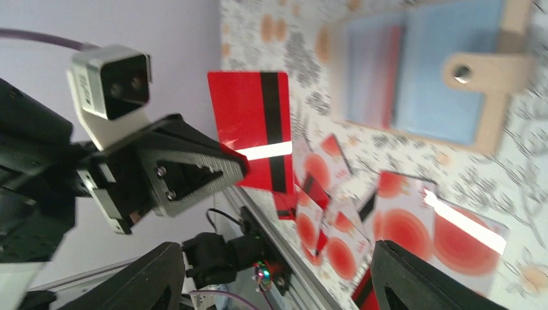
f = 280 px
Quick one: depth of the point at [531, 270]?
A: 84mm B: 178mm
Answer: B
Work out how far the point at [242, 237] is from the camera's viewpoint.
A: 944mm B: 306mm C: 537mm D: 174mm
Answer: C
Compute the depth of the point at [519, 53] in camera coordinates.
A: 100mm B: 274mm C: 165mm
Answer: C
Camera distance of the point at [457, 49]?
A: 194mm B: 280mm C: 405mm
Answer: A
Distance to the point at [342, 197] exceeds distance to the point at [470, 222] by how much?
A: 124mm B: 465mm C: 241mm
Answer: A
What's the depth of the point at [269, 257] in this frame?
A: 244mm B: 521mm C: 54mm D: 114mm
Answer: B
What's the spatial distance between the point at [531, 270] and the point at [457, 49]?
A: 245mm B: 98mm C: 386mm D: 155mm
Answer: D
